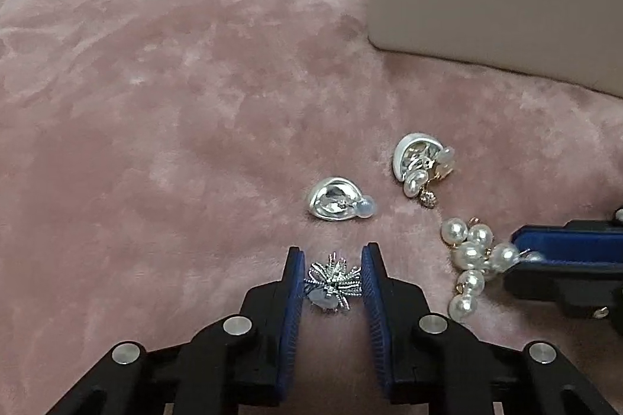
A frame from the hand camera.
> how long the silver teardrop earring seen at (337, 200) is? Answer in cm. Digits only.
2.6
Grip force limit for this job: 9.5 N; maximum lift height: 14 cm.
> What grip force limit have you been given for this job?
The grip force limit is 9.5 N.
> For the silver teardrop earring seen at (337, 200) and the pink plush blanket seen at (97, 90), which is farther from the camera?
pink plush blanket
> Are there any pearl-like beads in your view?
Yes, there are.
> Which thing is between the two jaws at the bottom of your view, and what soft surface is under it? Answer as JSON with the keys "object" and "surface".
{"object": "spiky silver piece of jewelry", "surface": "pink plush fabric"}
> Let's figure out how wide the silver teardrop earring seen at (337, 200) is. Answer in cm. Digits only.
1.8
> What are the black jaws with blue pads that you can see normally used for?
Gripping and picking up objects.
